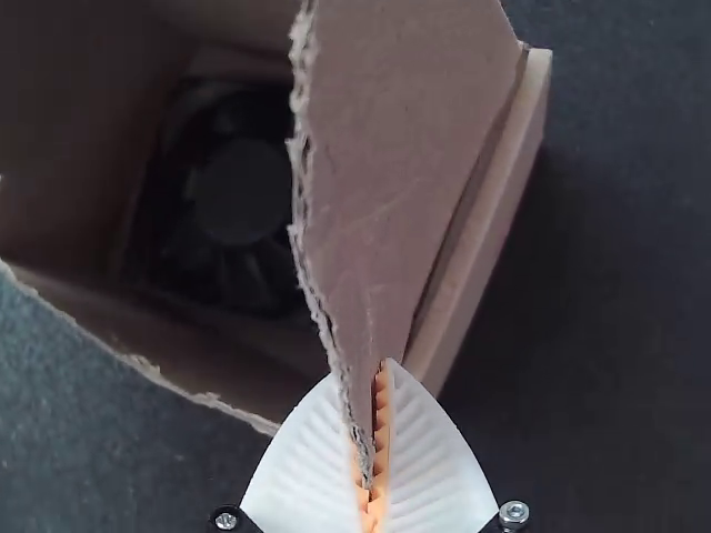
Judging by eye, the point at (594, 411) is 216 mm from the camera.
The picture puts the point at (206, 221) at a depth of 254 mm.
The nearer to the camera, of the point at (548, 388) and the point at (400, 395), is the point at (400, 395).
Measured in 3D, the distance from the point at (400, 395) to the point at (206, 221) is 155 mm.
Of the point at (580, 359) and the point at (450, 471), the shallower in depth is the point at (450, 471).
